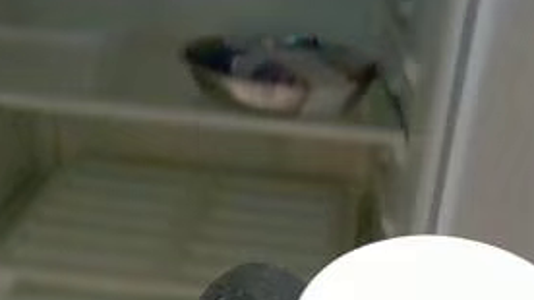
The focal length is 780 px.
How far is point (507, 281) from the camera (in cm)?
7.6
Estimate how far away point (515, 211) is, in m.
0.382
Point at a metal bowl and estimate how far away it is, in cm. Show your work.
Position in the image: (283, 76)
Endpoints: (194, 75), (376, 75)
Size in pixels = 376 − 194 = 182 px
Real size ≈ 14.2 cm
Distance = focal length × real size / size in pixels = 780 × 14.2 / 182 = 60.9 cm
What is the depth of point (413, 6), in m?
0.582
